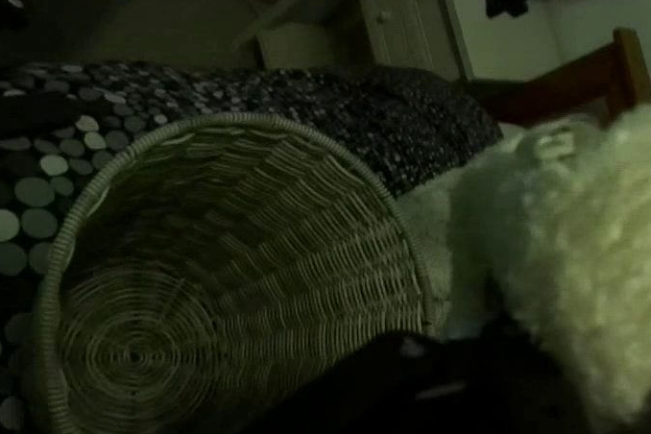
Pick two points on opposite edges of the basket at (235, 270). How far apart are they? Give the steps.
Actual size ≈ 27.7 cm
Opposite edges: (30, 388), (377, 178)
Size in the image = sqrt((377 - 30)^2 + (388 - 178)^2) = 406 px
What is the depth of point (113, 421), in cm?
64.7
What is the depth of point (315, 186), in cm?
57.2
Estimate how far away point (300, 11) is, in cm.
168.2
